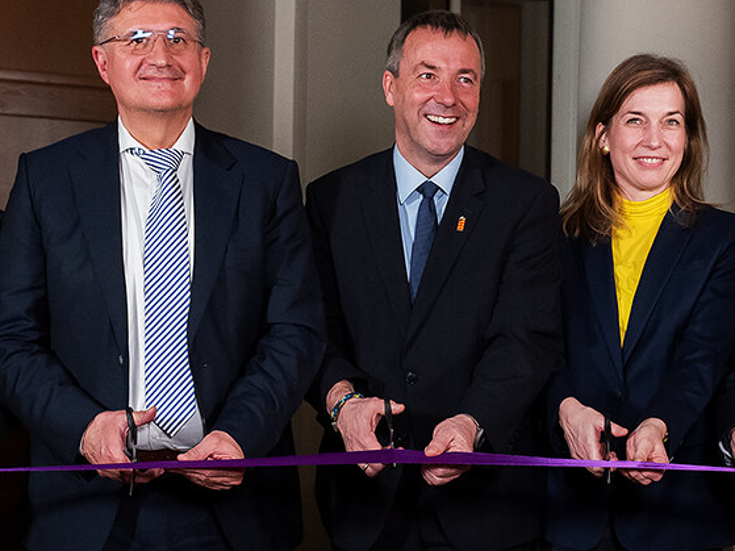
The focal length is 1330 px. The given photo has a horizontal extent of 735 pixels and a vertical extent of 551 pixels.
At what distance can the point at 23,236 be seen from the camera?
2.62 metres

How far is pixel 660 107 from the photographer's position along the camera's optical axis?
2697 mm

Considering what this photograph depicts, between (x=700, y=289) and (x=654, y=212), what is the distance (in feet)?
0.66

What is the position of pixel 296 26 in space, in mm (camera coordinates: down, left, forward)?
(-968, 271, 5269)

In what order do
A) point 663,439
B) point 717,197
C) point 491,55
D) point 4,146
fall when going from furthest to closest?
point 491,55 → point 4,146 → point 717,197 → point 663,439

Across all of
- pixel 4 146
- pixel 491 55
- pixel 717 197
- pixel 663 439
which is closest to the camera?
pixel 663 439

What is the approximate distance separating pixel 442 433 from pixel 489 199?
531mm

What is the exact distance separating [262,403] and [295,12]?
308 cm

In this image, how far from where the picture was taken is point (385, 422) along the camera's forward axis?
8.31 ft

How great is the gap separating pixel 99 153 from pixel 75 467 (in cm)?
64

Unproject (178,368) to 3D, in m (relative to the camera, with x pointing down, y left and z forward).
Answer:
(0.18, 0.36, 2.57)

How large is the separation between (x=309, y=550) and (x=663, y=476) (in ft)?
9.23

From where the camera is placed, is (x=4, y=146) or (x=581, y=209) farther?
(x=4, y=146)

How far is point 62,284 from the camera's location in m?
2.59

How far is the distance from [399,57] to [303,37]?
97.3 inches

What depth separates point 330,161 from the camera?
5.17 m

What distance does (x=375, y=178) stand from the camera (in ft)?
9.16

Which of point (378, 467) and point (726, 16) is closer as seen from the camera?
point (378, 467)

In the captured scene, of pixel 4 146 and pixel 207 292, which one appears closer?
pixel 207 292

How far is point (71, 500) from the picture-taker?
253cm

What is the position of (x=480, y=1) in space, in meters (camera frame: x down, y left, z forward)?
(-1.36, -0.56, 6.61)

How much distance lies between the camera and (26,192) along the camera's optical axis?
264 centimetres

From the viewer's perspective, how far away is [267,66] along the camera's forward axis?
5314 mm
